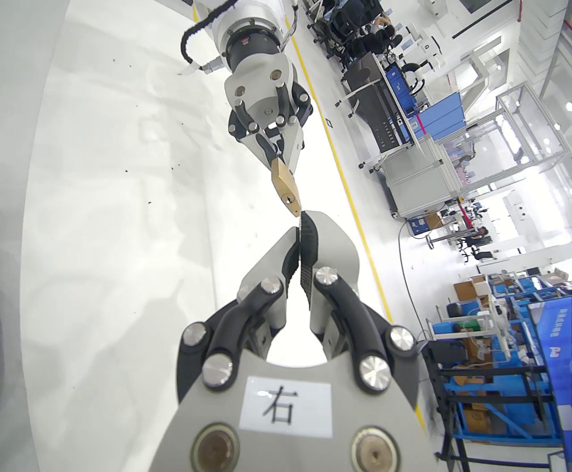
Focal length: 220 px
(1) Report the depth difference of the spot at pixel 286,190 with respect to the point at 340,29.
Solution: approximately -3146 mm
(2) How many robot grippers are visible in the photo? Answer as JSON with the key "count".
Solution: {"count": 2}
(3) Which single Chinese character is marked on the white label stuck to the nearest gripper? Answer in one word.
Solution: 右
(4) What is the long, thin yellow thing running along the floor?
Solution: It is a yellow line marked on the floor.
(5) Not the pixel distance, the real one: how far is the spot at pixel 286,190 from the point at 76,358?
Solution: approximately 239 mm
